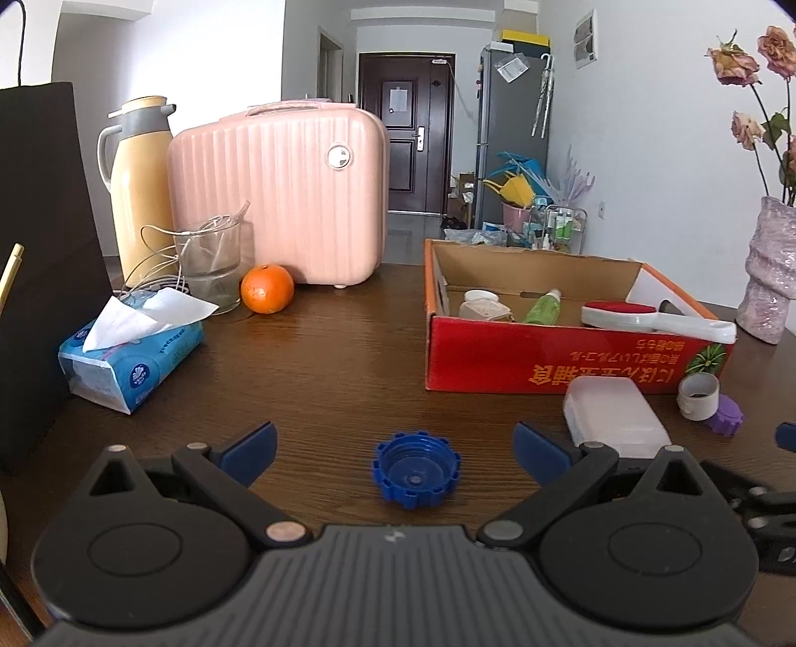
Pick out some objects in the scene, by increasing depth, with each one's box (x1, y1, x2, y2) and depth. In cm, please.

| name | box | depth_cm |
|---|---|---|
| translucent white plastic container | [564, 376, 671, 459] | 22.6 |
| blue plastic gear cap | [372, 431, 461, 510] | 23.0 |
| blue tissue pack | [58, 321, 204, 414] | 24.1 |
| red cardboard box | [424, 240, 732, 394] | 29.0 |
| translucent white plastic container | [459, 290, 511, 321] | 38.7 |
| green bottle | [523, 289, 561, 325] | 39.2 |
| orange fruit | [240, 265, 294, 314] | 40.7 |
| pink suitcase | [168, 100, 389, 287] | 41.0 |
| clear glass cup | [174, 216, 241, 314] | 42.1 |
| yellow thermos jug | [98, 96, 176, 287] | 43.1 |

